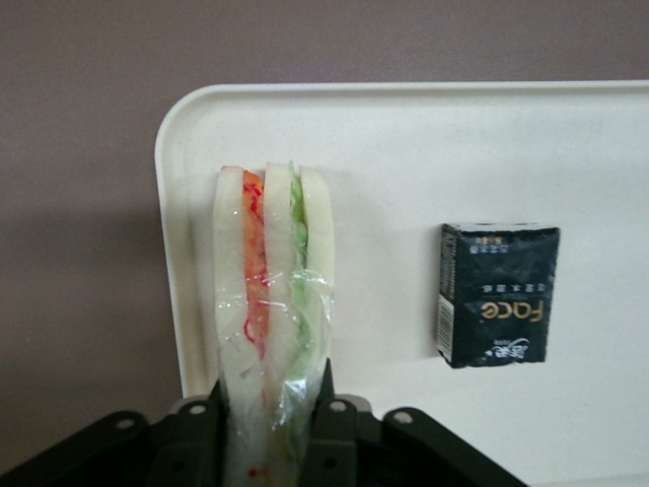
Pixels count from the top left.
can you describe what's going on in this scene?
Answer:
a black gripper is at the bottom of the view, with its jaws on either side of a sandwich in clear wrap. the sandwich is on a whitish tray along with a small dark packet, and the tray sits on a brownish surface.
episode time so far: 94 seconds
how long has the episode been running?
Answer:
it's been running for 94 seconds.
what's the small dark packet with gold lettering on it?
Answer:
it looks like a small pack of tissues with "face" printed on it in gold.
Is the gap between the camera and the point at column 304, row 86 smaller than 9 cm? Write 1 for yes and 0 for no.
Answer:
0
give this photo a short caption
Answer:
gripper reaching in over a pale tray
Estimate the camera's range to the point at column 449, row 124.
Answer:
Roughly 20.7 cm
